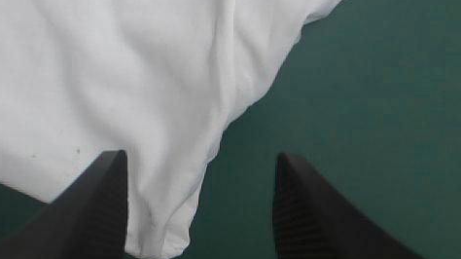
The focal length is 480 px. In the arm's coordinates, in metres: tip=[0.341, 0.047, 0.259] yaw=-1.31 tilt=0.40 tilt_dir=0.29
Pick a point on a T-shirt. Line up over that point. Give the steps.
T-shirt: at (89, 2)
Where the gripper would land: (199, 123)
Error right in the image ≈ -0.069 m
Error up in the image ≈ 0.073 m
Image right, in the arm's axes = (cos(yaw), sin(yaw)) = (cos(-1.31), sin(-1.31)) = (0.258, -0.966)
Image up, in the arm's axes = (-sin(yaw), cos(yaw)) = (0.966, 0.258)
Move = error right · image right + error up · image up = -0.069 · (0.258, -0.966) + 0.073 · (0.966, 0.258) = (0.053, 0.085) m
Target = tip + move = (0.341, 0.047) + (0.053, 0.085) = (0.394, 0.132) m
Distance to move = √(0.053² + 0.085²) = 0.100 m
Already lined up (within 0.02 m)? 0.100 ≥ 0.02, so no
